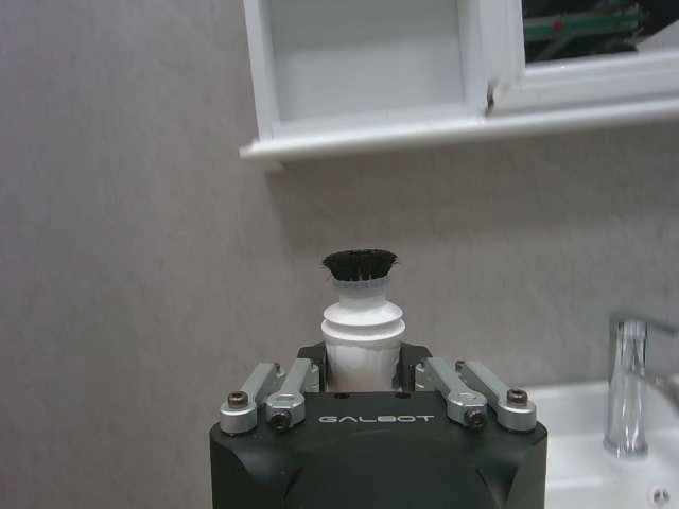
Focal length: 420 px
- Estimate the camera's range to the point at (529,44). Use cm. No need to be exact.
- Around 50 cm.
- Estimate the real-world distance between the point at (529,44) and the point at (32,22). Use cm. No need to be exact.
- Estimated: 68 cm.
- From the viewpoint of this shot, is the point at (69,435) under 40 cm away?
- No
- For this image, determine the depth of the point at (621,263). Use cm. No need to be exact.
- It's roughly 61 cm from the lens.
